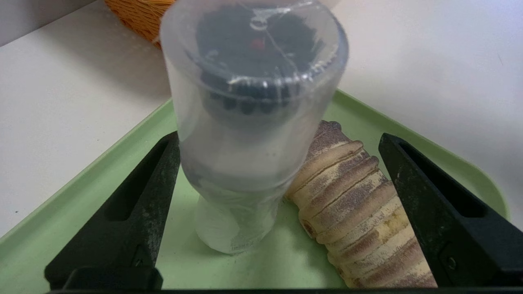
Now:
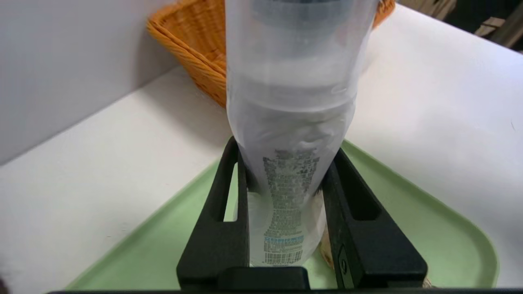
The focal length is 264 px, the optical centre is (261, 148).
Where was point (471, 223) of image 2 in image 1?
[471, 165]
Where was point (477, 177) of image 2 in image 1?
[470, 115]
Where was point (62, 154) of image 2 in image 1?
out of view
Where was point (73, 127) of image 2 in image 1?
out of view
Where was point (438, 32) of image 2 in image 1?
out of view
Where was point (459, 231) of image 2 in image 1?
[458, 176]
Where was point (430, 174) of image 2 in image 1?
[420, 114]
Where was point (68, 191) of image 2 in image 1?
out of view
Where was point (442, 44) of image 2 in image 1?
out of view
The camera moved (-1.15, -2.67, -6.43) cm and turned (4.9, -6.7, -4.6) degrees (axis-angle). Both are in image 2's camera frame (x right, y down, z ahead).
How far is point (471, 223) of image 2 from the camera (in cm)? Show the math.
Match in image 1: (471, 165)
Lens distortion: small
With the camera's turn undone = (471, 165) rotated by (-4.9, 6.7, 4.6) degrees = (527, 211)
Disparity in x = 527 − 471 = 56 px
Pixels from centre = 527 − 261 = 266 px
Depth = (focal length × move right − pixels from centre × move ahead) ÷ disparity = (264 × (-1.15) − 266 × (-6.43)) ÷ 56 = (-303.6 − (-1710.38)) ÷ 56 = 1406.78 ÷ 56 = 25.1 cm
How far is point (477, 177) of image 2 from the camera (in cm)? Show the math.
Match in image 1: (470, 115)
Lens distortion: small
With the camera's turn undone = (470, 115) rotated by (-4.9, 6.7, 4.6) degrees = (526, 155)
Disparity in x = 526 − 477 = 49 px
Pixels from centre = 526 − 261 = 265 px
Depth = (focal length × move right − pixels from centre × move ahead) ÷ disparity = (264 × (-1.15) − 265 × (-6.43)) ÷ 49 = (-303.6 − (-1703.95)) ÷ 49 = 1400.35 ÷ 49 = 28.6 cm
